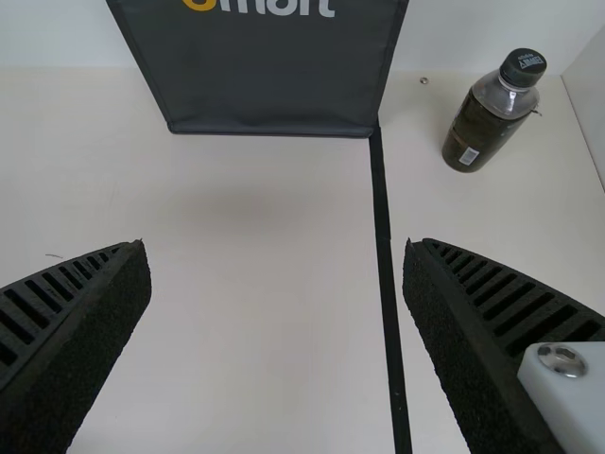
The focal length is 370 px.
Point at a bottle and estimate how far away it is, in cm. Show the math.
Pixel: (503, 98)
Endpoints: (446, 162), (541, 55)
Size in the image = sqrt((541 - 446)^2 + (162 - 55)^2) = 143 px
Physical size ≈ 16.6 cm
Depth = focal length * physical size / size in the image = 370 * 16.6 / 143 = 43.0 cm
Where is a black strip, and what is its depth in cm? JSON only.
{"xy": [376, 156], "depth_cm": 52.4}
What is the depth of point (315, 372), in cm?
40.2
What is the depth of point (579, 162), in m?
0.523
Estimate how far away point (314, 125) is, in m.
0.524
